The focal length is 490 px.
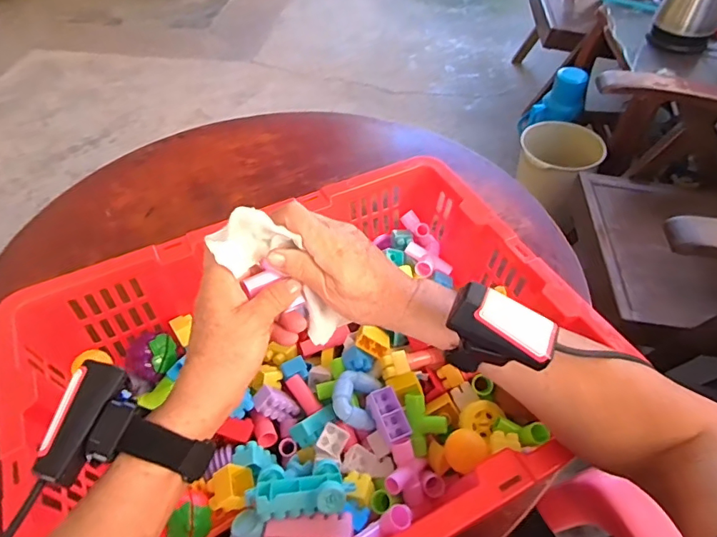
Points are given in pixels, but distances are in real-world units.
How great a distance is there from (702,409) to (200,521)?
1.233 feet

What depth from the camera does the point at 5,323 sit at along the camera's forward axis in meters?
0.428

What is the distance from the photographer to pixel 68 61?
2000 millimetres

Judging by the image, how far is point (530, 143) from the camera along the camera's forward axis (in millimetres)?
1372

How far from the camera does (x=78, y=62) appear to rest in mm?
1989

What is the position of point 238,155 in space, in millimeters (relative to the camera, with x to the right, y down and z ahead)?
(-206, -195, 845)

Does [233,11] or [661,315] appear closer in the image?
[661,315]

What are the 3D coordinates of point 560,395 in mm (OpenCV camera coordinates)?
(138, 87, 335)

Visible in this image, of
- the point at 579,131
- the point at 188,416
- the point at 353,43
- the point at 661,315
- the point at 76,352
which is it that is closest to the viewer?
the point at 188,416

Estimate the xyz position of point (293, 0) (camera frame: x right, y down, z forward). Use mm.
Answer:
(-300, -1243, 2280)

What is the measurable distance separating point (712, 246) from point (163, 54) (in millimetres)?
2054

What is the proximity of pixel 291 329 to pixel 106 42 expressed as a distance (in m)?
2.220

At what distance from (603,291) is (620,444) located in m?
0.700

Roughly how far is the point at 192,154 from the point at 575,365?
2.310 feet

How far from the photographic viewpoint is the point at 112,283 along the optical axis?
48.1 centimetres

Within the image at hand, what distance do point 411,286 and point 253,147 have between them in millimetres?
581

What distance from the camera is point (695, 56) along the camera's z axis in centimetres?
123.3

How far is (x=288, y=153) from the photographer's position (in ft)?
2.826

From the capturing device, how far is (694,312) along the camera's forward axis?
918 mm

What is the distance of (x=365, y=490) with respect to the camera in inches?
16.56

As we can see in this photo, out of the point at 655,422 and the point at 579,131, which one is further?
the point at 579,131

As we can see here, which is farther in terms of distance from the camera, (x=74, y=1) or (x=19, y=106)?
(x=74, y=1)

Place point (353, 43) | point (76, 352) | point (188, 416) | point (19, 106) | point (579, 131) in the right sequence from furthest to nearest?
point (353, 43) → point (19, 106) → point (579, 131) → point (76, 352) → point (188, 416)
